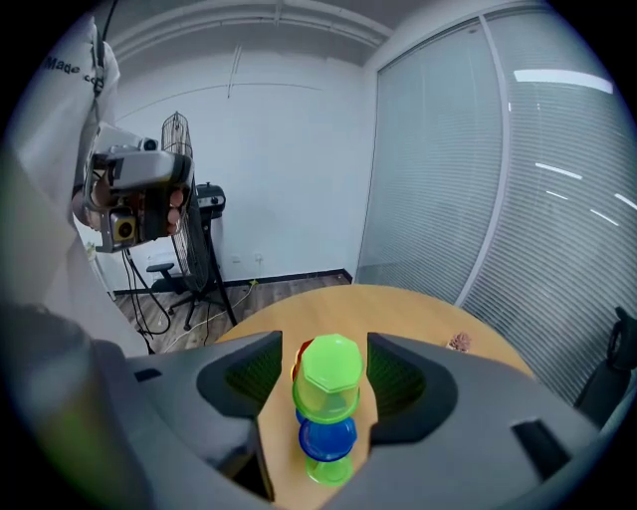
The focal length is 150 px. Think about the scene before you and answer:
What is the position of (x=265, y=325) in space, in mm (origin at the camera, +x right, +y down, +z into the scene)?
(-157, 193, 395)

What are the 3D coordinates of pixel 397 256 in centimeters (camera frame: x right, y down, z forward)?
(62.2, -1.2, 112.2)

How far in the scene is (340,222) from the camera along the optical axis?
1644 mm

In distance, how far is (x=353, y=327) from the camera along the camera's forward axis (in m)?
0.40

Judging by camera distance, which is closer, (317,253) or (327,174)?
(327,174)

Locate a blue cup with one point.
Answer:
(327, 437)

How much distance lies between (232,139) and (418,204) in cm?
164.4

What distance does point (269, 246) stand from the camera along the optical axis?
63.20 inches

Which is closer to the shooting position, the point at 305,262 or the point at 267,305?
the point at 267,305

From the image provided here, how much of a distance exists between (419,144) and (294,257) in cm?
156.7

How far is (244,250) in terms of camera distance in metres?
1.56

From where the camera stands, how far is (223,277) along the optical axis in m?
1.63

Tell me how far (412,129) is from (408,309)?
1.17 meters

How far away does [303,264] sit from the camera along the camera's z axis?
1789mm

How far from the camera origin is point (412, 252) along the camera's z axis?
97.9 centimetres

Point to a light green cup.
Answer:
(329,379)

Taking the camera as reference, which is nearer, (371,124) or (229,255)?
(371,124)

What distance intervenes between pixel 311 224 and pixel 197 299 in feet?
4.84

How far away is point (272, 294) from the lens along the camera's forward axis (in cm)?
167.3
